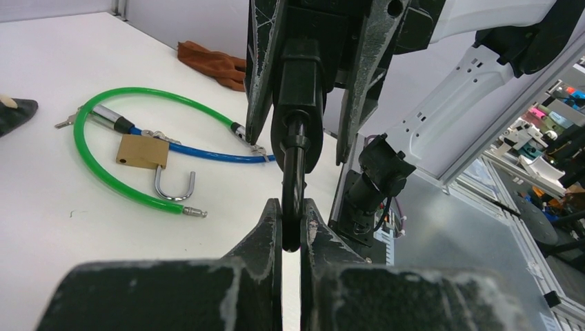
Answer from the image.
I'm trying to figure out if point (546, 23) or point (443, 147) is closer to the camera. Which?
Answer: point (546, 23)
I'm trying to figure out if point (187, 273) or point (303, 113) is closer to the camera. Which?
Answer: point (187, 273)
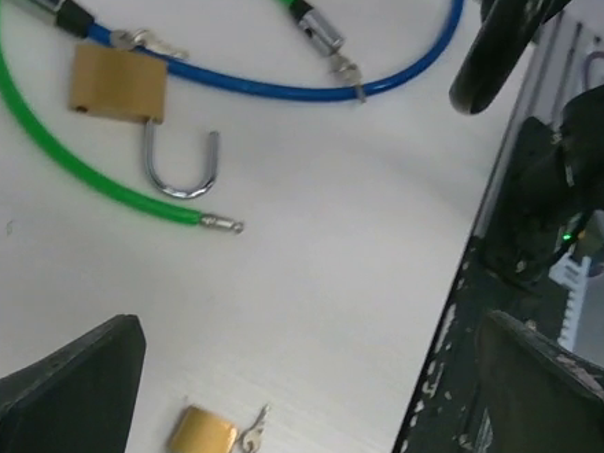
I'm trying to figure out if point (419, 386) or point (56, 368) is closer to the camera. Which?
Answer: point (56, 368)
I'm trying to figure out if point (463, 341) or point (352, 435) is closer to the camera. Which?
Answer: point (352, 435)
